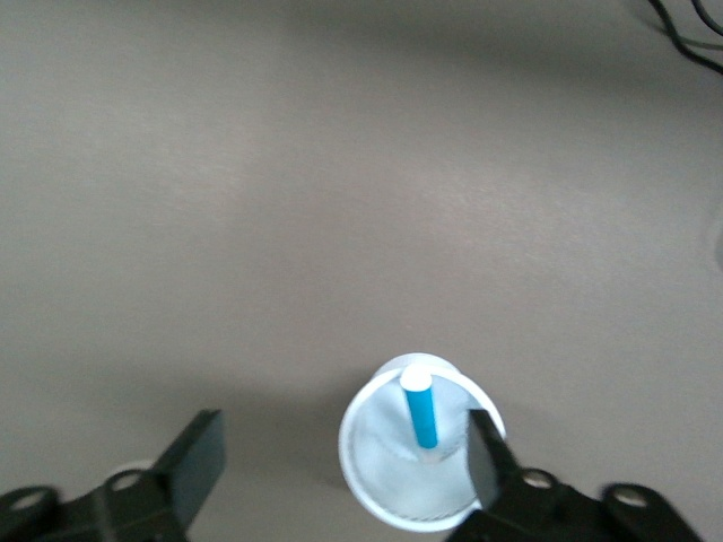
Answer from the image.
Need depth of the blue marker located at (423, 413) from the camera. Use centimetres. 24 cm
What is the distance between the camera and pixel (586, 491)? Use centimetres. 32 cm
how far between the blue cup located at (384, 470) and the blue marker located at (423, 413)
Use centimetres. 7 cm
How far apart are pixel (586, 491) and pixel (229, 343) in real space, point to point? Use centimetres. 29 cm
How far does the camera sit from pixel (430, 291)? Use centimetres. 34 cm
